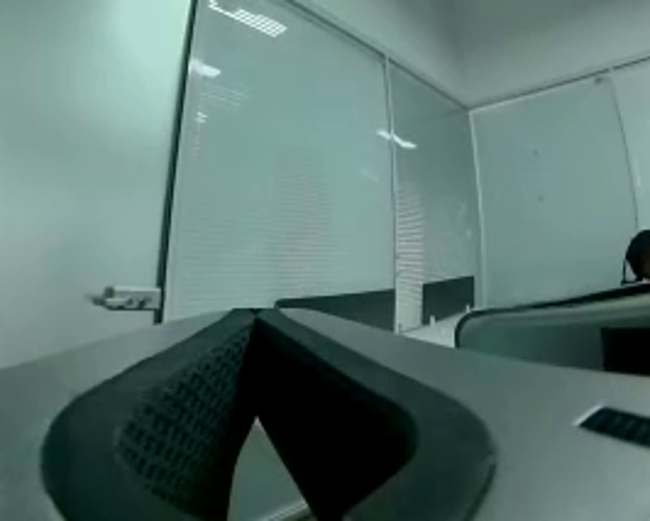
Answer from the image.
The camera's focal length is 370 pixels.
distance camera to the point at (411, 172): 214.1 centimeters
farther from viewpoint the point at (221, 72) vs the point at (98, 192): The point at (221, 72)
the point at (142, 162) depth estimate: 101.6 centimeters
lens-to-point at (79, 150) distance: 86.6 centimeters
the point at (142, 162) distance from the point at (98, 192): 16.8 centimeters
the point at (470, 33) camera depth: 271.8 centimeters
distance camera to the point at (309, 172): 154.1 centimeters
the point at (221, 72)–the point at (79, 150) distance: 59.8 centimeters
